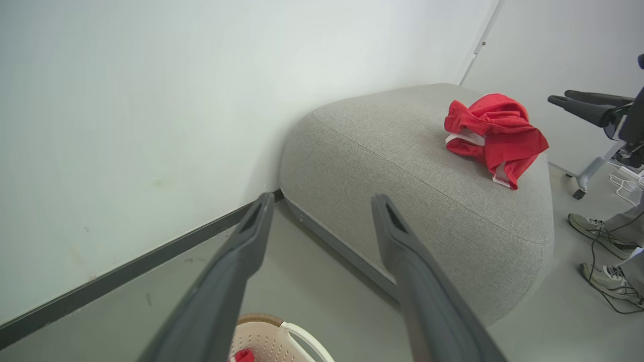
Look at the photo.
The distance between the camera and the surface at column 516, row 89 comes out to 133.1 centimeters.
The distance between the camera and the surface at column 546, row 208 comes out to 43.2 centimeters.
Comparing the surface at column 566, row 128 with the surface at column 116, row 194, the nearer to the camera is the surface at column 116, row 194.
